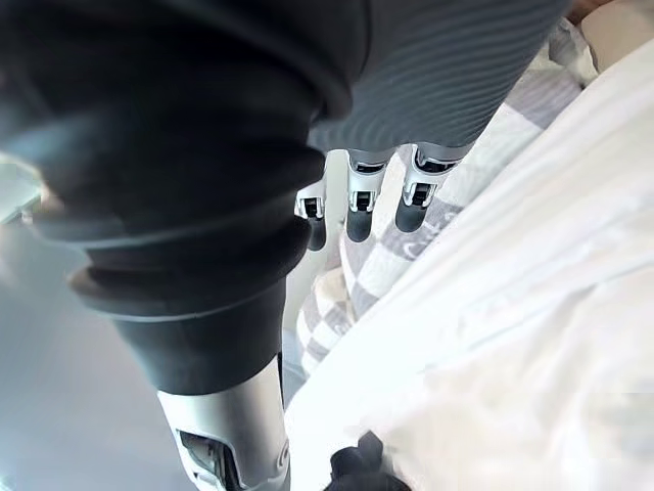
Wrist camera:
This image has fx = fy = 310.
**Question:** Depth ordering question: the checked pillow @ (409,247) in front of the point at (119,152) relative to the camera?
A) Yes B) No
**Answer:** B) No

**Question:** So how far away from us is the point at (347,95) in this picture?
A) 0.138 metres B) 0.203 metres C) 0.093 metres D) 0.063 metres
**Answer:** D) 0.063 metres

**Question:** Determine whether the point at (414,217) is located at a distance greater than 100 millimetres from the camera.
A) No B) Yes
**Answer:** B) Yes

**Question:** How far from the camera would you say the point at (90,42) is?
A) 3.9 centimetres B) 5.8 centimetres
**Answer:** A) 3.9 centimetres

